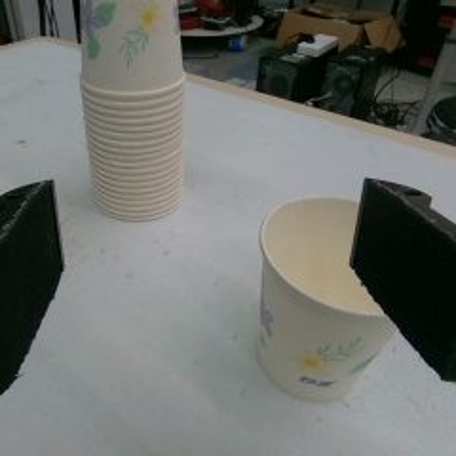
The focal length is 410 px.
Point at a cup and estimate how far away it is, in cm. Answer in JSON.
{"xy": [327, 329], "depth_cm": 15.8}
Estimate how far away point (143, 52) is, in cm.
24.2
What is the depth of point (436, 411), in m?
0.200
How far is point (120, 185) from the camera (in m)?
0.295
